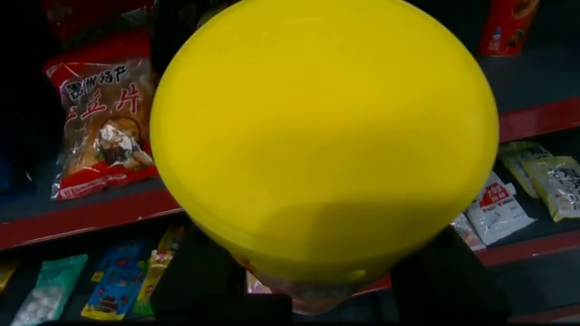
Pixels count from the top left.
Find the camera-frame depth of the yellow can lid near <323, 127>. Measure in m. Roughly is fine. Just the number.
0.06

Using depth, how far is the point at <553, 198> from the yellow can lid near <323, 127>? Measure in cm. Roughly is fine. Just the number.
92

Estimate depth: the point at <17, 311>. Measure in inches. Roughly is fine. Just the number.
38

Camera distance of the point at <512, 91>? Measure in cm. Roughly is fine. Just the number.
45

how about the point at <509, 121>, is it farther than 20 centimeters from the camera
yep

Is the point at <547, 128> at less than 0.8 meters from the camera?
yep

